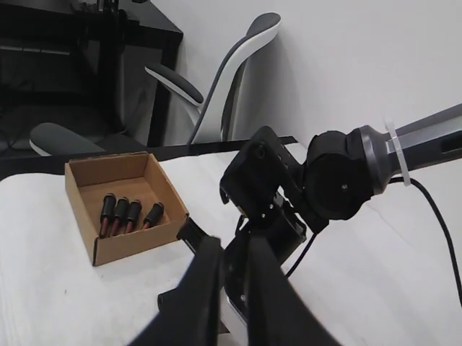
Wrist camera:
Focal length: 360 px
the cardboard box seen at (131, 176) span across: 13.4 cm
